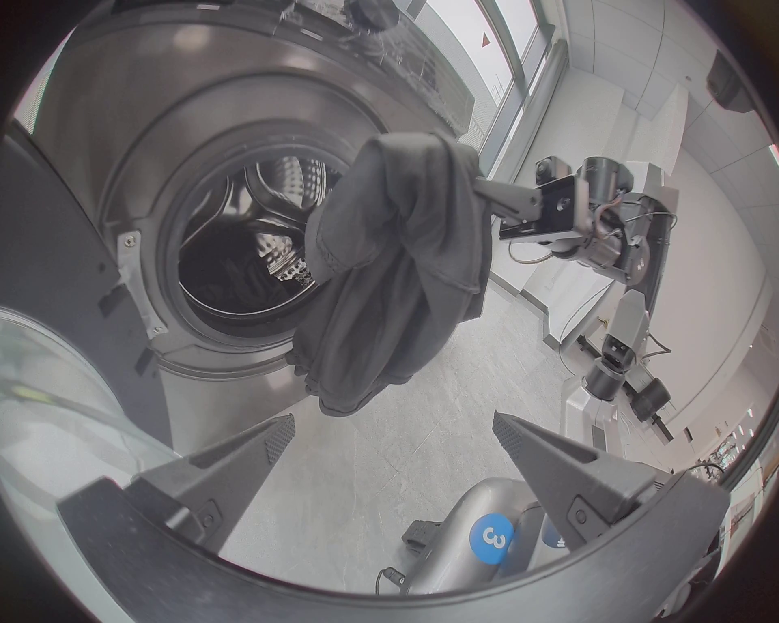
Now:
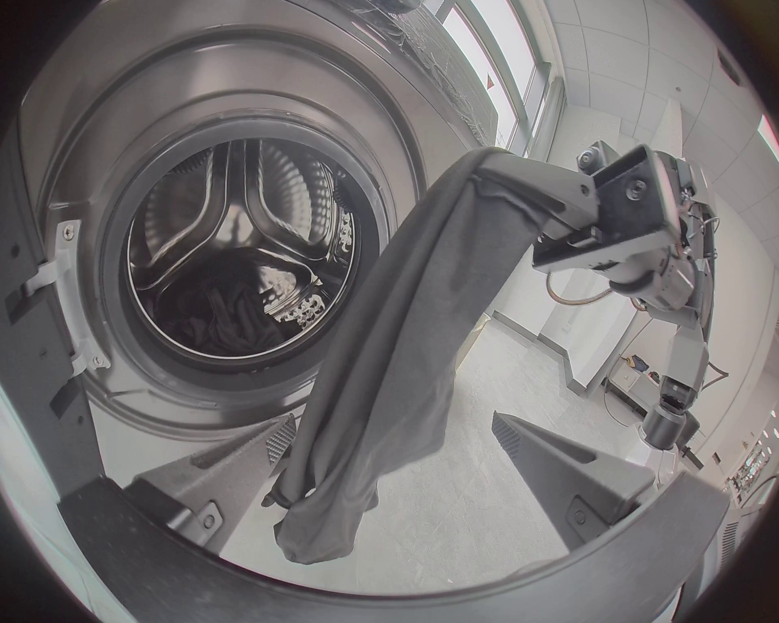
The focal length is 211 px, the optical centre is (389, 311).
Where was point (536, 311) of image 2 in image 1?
[516, 270]
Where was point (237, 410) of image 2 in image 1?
[262, 351]
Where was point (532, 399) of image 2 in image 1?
[508, 348]
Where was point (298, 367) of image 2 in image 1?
[303, 316]
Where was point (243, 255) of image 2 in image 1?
[245, 225]
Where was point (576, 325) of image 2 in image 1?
[558, 285]
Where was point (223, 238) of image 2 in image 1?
[228, 212]
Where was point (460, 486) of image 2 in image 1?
[437, 416]
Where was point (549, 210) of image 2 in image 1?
moved
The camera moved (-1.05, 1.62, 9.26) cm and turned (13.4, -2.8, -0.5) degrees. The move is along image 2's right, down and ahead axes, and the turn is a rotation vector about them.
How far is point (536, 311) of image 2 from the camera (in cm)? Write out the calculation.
In image 1: (516, 270)
Lens distortion: too large to triangulate
Estimated depth ≈ 196.9 cm
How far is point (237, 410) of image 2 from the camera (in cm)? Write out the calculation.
In image 1: (262, 351)
Lens distortion: too large to triangulate
Estimated depth ≈ 22.3 cm
